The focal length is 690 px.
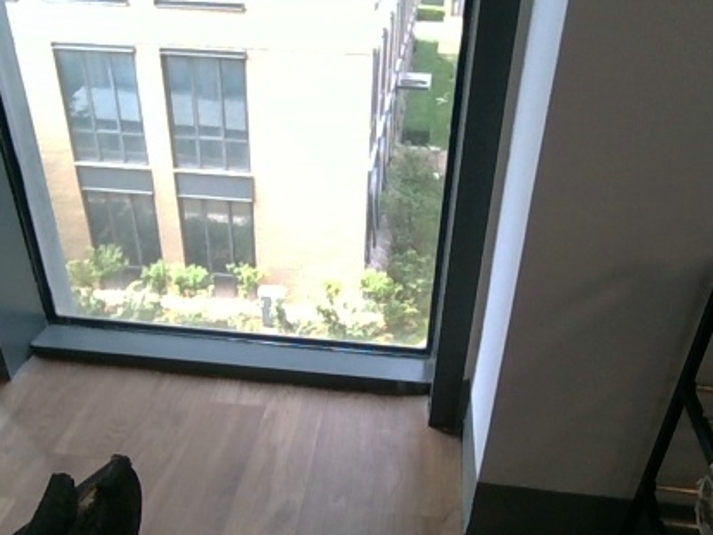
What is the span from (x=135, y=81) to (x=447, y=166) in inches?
18.91

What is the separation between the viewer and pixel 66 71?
3.457 feet

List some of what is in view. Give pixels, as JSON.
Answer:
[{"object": "floor-to-ceiling window", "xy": [232, 121]}]

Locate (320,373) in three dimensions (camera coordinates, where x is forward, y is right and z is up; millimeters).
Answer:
(1179, -63, -184)

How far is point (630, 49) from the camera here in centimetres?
54.8

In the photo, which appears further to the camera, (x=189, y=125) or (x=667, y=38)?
(x=189, y=125)

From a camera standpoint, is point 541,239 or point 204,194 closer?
point 541,239

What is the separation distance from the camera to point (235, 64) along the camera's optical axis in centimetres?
101.9

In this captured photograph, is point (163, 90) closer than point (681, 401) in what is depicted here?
No

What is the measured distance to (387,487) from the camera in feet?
3.195

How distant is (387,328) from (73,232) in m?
0.571

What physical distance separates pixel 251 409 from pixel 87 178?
0.465 metres

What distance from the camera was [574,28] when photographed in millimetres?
546

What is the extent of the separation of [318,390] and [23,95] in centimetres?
66.6

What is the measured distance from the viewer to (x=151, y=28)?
1.008 metres

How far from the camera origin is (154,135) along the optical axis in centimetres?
108.8

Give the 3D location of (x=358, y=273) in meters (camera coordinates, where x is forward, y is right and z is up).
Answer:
(1.174, 0.003, -0.012)

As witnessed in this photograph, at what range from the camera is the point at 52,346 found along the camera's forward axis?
1.235 m
